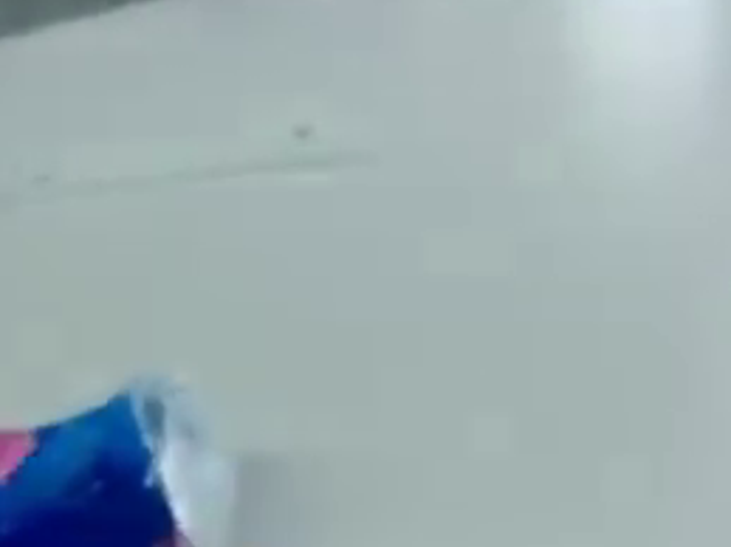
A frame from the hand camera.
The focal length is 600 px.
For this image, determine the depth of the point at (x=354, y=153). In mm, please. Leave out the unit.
369
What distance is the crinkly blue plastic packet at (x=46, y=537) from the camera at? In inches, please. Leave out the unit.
5.1
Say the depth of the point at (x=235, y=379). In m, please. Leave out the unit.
0.232
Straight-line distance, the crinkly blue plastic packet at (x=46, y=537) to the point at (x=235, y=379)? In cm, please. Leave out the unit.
10.9
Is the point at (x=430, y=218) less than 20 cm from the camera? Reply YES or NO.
NO.
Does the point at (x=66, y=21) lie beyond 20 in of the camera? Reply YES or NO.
YES.
